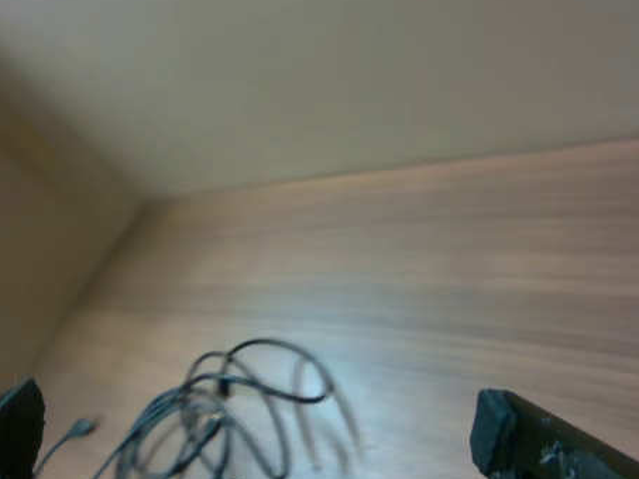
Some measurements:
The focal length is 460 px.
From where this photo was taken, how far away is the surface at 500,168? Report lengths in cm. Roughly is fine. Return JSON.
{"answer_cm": 53}

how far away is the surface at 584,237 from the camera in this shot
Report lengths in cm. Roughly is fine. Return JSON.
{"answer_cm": 43}

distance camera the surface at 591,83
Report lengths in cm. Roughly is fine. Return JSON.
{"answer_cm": 45}

